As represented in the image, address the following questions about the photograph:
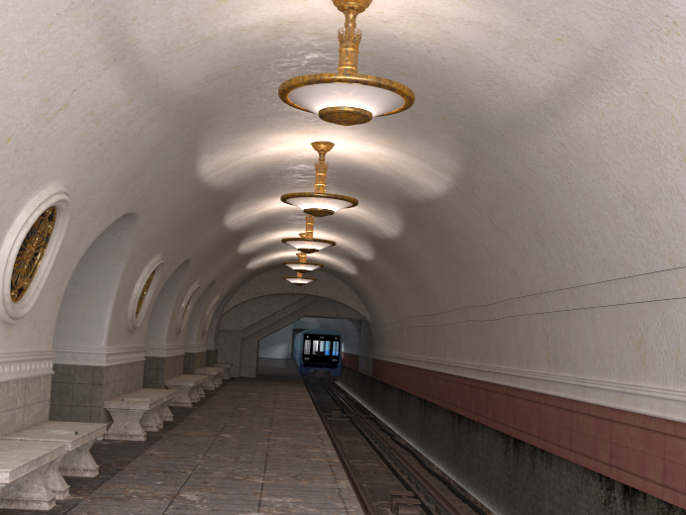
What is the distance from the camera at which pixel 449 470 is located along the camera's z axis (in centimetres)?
1676

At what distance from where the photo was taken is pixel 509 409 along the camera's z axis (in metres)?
12.3

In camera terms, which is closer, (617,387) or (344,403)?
(617,387)

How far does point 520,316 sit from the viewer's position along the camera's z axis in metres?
11.7

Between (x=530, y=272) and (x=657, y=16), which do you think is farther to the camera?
(x=530, y=272)

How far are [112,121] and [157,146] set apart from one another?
1.53 metres

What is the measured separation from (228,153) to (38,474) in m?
5.07

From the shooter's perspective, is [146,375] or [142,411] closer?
[142,411]

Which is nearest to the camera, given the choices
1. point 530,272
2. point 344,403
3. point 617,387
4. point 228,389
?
point 617,387

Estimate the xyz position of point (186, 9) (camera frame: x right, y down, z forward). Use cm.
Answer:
(-110, -173, 620)

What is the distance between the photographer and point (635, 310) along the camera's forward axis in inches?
312

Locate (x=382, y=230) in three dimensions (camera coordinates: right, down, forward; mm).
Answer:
(761, -521, 16959)

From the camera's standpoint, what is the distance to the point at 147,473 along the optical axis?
29.3 feet

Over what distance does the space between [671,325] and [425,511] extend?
746 cm

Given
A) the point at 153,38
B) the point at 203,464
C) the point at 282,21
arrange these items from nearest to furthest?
the point at 153,38
the point at 282,21
the point at 203,464

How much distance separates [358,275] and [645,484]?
60.4ft

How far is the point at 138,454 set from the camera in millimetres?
10366

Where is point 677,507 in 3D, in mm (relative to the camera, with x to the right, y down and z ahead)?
(2769, 2070, 7232)

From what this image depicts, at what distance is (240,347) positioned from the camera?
104 ft

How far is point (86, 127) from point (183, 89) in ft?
3.64

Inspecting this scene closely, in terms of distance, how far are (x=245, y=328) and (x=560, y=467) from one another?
71.1 feet

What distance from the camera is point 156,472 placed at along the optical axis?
9049 mm

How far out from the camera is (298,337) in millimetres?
53490
